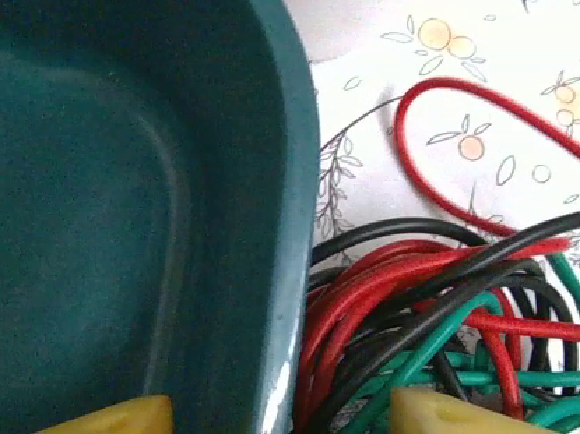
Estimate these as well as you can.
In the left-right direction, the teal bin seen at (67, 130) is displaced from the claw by 6 centimeters left.
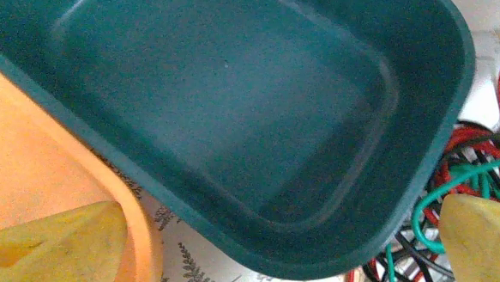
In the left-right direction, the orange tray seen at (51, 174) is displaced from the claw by 13 centimeters left.
